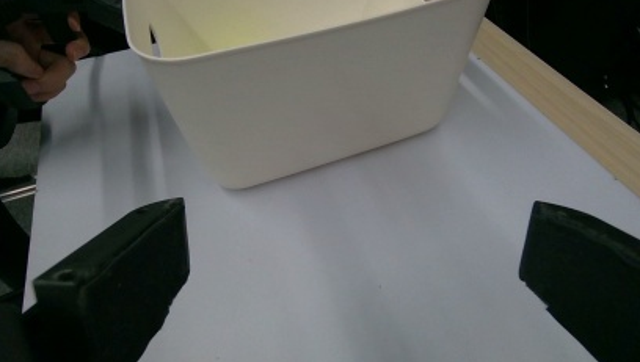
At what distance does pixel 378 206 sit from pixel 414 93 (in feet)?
0.33

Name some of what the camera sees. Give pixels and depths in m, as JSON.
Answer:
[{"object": "bin", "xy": [317, 105], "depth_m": 0.254}]

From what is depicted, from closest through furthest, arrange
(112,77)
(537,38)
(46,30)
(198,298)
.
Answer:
(198,298)
(46,30)
(112,77)
(537,38)

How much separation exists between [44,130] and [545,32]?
1512 mm

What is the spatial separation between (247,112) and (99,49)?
1.147 feet

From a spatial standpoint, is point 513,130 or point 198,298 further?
point 513,130

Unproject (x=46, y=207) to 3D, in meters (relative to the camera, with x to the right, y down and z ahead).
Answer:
(-0.254, 0.025, 0.313)

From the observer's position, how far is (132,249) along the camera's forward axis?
65 millimetres

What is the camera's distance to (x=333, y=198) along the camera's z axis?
0.31 metres

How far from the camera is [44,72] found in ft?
0.97

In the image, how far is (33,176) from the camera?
3.868 feet

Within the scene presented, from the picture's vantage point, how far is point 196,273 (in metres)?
0.27

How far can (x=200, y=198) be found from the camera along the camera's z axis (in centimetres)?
31.4

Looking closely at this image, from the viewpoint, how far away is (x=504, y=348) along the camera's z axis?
22.9cm

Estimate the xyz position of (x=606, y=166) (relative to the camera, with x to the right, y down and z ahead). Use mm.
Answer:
(291, -14, 344)

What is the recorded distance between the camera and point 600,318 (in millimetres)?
68

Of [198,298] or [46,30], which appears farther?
[46,30]

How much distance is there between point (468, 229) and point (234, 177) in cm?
20.1
